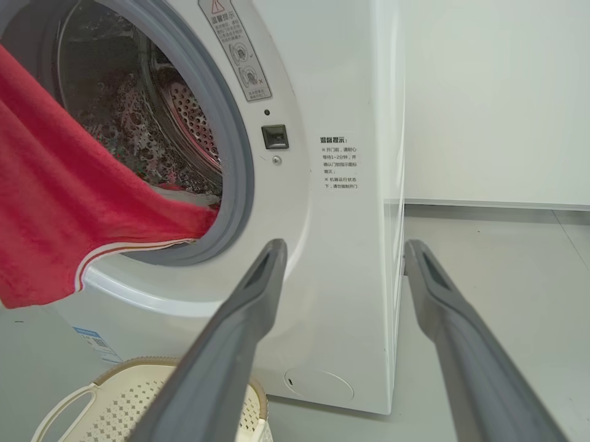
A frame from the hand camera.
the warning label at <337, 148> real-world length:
43 millimeters
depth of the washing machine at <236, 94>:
239 millimeters
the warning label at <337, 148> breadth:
29 millimeters
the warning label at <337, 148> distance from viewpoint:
227 millimeters
